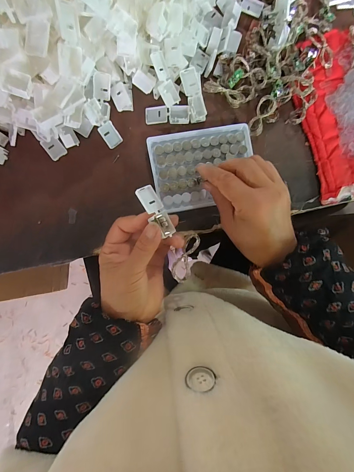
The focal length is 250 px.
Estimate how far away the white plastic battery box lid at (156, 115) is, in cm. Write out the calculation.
Edges: (145, 115), (168, 115)
Physical size ~ 2.9 cm
Size in pixels = 168 - 145 = 23 px
Depth = focal length * physical size / size in pixels = 250 * 2.9 / 23 = 31.5 cm
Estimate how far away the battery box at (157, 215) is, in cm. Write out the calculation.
Edges: (143, 186), (168, 237)
Physical size ~ 5.8 cm
Size in pixels = sqrt((168 - 143)**2 + (237 - 186)**2) = 57 px
Depth = focal length * physical size / size in pixels = 250 * 5.8 / 57 = 25.4 cm
